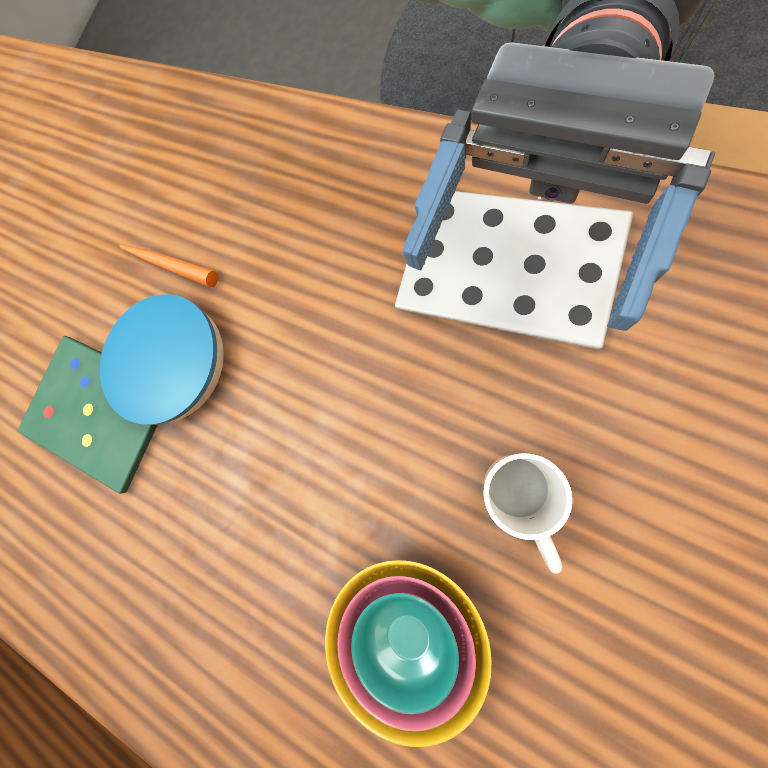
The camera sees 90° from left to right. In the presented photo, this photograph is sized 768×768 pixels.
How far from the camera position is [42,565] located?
0.50 metres

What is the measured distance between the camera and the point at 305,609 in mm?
412

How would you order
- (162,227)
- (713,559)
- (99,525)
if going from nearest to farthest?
1. (713,559)
2. (99,525)
3. (162,227)

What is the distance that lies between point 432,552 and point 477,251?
324mm

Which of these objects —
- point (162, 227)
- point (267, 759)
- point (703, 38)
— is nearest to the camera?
point (267, 759)

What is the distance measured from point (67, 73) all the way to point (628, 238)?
2.953 ft

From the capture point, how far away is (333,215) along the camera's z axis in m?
0.48

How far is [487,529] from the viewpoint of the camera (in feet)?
1.26

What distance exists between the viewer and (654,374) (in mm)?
373

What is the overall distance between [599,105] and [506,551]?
0.36 metres

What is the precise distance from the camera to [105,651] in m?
0.46

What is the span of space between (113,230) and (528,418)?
2.057 feet

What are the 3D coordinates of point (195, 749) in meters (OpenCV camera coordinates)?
(-0.204, 0.395, 0.414)

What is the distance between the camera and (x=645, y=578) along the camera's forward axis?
348 mm

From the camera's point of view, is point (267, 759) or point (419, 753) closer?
point (419, 753)

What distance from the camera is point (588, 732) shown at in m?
0.34

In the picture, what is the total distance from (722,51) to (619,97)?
161.6 cm

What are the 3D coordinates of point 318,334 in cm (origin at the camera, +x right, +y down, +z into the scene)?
(-7.9, -5.9, 46.0)

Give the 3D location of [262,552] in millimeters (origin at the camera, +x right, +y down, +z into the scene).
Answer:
(-137, 190, 432)

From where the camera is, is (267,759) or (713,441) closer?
(713,441)

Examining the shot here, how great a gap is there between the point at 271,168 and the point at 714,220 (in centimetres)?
51.5

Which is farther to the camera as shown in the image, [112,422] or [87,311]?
[87,311]

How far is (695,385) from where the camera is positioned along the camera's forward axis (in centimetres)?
36.3
